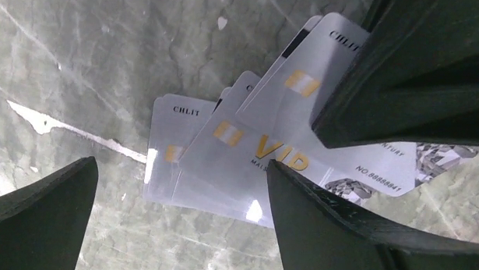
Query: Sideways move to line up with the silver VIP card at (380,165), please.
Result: Looks like 3.4 in to the right.
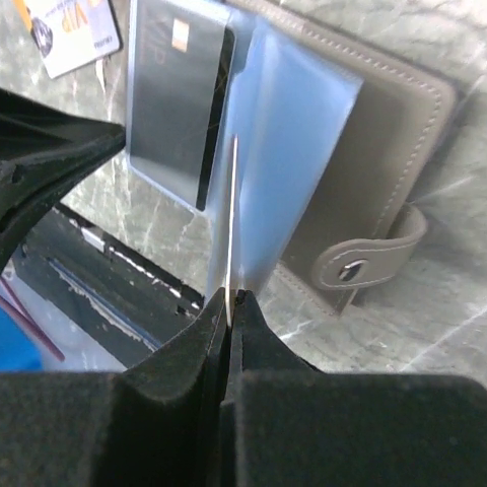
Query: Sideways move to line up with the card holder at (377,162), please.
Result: Looks like 2.0 in to the right.
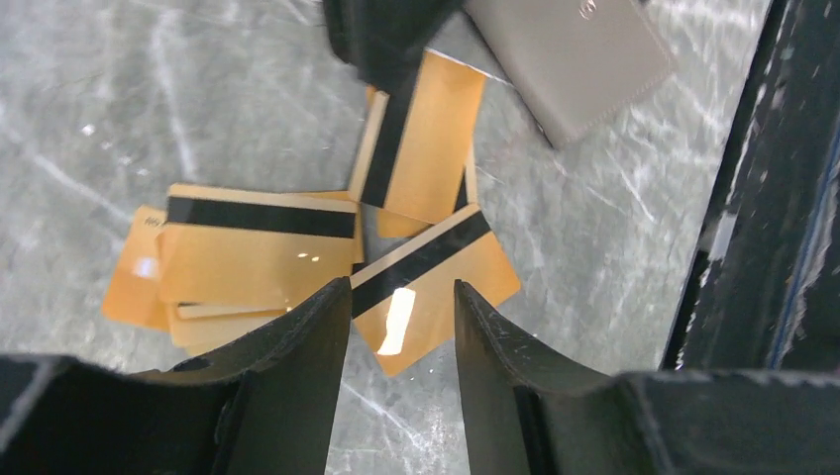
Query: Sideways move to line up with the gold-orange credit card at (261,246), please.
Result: Looks like 2.7 in to the left.
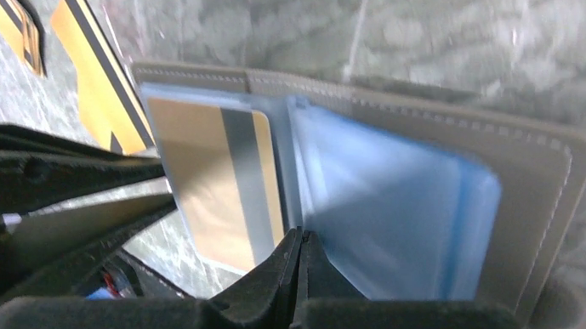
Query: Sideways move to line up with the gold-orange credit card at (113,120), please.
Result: Looks like 4.7 in to the left.
